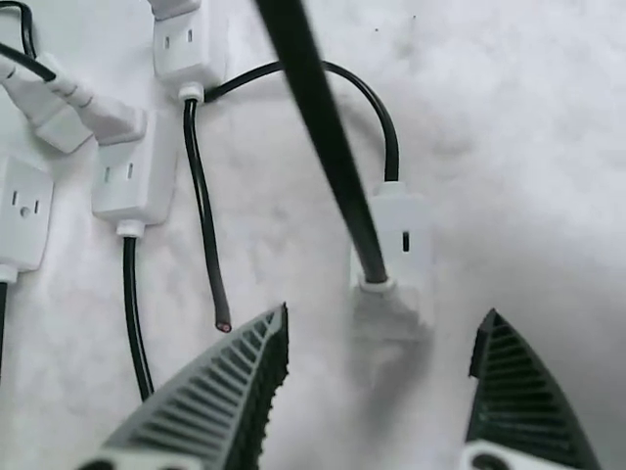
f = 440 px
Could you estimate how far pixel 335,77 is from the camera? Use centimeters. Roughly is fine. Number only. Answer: 18
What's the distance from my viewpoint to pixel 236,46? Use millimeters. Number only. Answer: 194
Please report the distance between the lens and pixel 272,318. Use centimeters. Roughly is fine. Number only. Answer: 13
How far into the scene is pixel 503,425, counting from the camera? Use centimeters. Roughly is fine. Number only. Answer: 9
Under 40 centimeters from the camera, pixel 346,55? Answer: Yes
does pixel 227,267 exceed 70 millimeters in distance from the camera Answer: Yes
